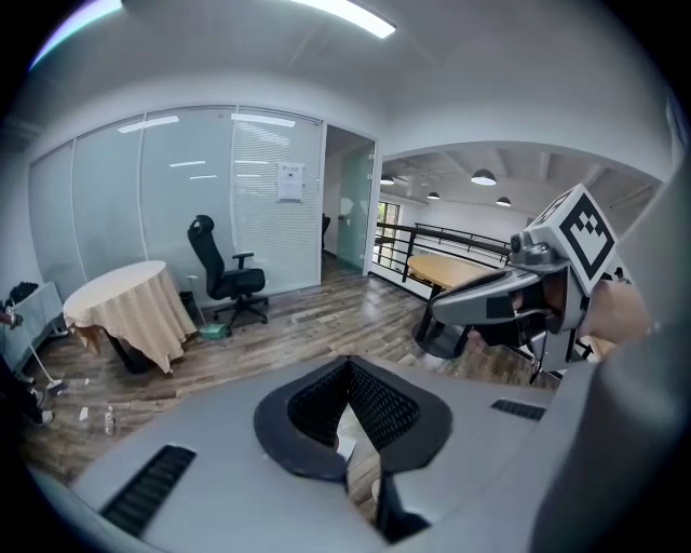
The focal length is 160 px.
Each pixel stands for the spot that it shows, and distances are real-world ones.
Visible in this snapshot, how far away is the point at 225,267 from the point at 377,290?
83.26 inches

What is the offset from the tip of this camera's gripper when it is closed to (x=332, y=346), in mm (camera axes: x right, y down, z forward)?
(-138, 572, 1270)

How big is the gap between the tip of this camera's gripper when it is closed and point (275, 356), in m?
1.384

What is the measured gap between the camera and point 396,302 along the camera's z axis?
216.0cm

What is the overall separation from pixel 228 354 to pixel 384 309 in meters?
1.736

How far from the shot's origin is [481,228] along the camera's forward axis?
5652 mm

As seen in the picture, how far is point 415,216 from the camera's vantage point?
8.080 meters

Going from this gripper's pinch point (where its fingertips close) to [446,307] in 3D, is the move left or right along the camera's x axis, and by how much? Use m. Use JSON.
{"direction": "right", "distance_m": 0.092}

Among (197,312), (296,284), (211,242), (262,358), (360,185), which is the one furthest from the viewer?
(360,185)

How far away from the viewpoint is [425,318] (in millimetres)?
1382

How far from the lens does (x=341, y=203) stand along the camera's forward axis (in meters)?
3.151

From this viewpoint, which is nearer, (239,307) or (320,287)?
(239,307)

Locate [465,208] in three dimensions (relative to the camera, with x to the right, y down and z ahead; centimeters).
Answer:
(526.2, -296.0, 598.6)

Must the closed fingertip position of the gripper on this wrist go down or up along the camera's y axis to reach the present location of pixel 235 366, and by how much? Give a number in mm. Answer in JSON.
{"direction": "down", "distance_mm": 658}

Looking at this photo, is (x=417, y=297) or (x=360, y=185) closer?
(x=417, y=297)

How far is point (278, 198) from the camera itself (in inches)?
70.48

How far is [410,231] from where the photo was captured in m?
2.359

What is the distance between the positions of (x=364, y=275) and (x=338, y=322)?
1447 mm

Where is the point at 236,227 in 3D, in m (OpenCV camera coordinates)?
(-1.262, -0.560, 1.636)

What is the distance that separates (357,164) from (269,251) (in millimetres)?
2164

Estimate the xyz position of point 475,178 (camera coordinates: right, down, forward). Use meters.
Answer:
(2.641, -1.995, 2.537)

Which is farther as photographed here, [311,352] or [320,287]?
[320,287]

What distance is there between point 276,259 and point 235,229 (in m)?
0.632

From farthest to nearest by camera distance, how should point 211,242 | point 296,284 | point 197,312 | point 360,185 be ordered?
point 360,185 → point 296,284 → point 197,312 → point 211,242

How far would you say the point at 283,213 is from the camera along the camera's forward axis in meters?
1.892

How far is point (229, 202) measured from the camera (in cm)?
149.8

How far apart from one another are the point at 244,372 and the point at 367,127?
339.4 cm
